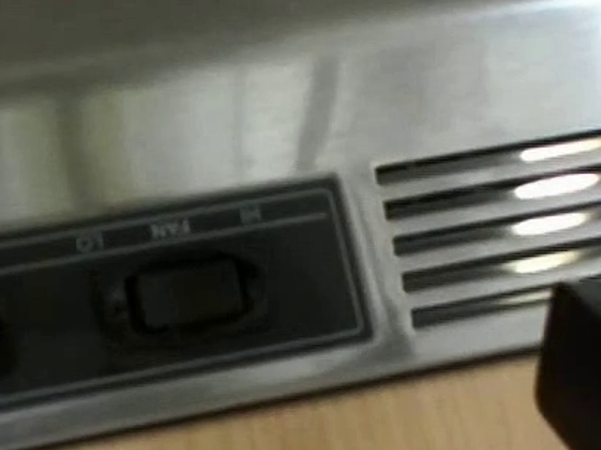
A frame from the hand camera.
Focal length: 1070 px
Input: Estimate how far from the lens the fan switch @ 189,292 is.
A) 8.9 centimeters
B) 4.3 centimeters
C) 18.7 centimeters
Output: C
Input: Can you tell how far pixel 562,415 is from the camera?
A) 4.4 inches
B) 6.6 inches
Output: B
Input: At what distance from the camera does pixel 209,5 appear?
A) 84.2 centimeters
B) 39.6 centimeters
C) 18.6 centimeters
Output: C
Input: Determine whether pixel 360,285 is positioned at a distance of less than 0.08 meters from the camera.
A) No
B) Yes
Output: A
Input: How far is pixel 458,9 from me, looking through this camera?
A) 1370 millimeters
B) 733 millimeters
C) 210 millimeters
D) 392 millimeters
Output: C
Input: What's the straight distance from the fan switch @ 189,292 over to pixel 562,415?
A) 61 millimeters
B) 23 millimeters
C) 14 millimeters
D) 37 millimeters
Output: A
